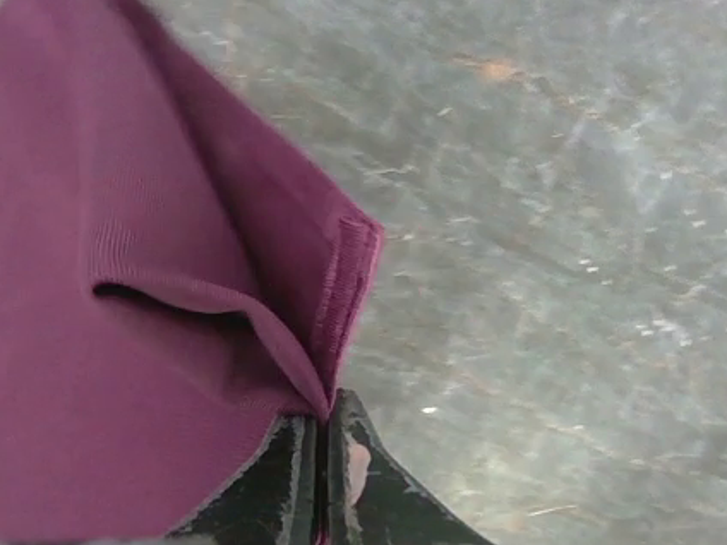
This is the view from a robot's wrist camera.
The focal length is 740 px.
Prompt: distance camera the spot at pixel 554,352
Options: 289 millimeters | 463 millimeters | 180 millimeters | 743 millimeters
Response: 463 millimeters

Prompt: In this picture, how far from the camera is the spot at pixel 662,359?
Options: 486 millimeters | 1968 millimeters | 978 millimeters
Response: 486 millimeters

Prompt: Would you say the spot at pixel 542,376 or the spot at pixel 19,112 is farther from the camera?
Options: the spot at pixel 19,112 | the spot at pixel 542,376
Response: the spot at pixel 542,376

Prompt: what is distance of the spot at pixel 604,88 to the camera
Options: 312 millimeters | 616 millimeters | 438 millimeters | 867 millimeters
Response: 438 millimeters

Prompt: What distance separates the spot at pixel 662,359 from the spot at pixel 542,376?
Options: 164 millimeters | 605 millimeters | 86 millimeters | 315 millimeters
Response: 86 millimeters

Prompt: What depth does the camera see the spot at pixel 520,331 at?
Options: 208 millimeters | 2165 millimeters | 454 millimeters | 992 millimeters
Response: 454 millimeters

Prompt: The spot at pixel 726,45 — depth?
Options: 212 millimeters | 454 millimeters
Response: 454 millimeters

